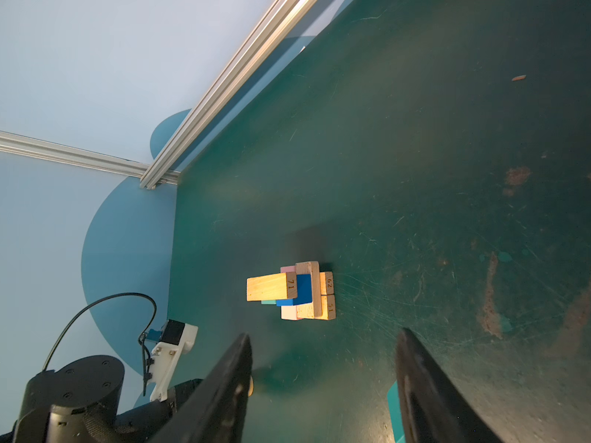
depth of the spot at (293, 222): 37.4 cm
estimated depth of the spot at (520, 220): 17.3 cm
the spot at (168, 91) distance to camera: 51.7 cm
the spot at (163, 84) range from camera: 50.0 cm
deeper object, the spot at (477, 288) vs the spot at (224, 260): the spot at (224, 260)
